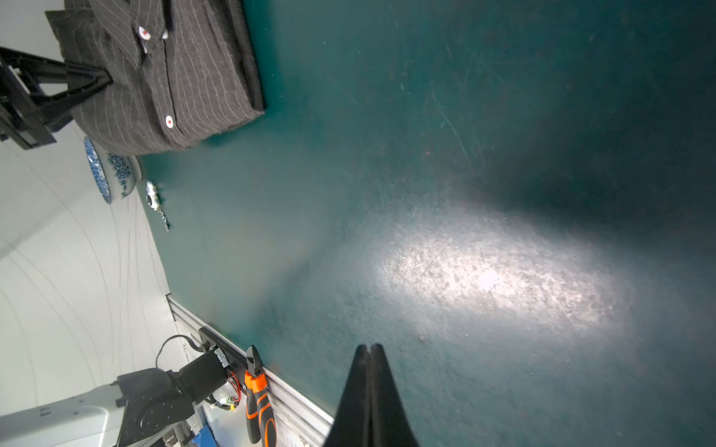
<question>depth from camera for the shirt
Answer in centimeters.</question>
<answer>23.6</answer>
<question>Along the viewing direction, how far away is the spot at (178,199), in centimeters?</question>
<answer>41.8</answer>
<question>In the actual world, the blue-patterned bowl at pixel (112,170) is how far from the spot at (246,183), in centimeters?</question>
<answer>37.8</answer>
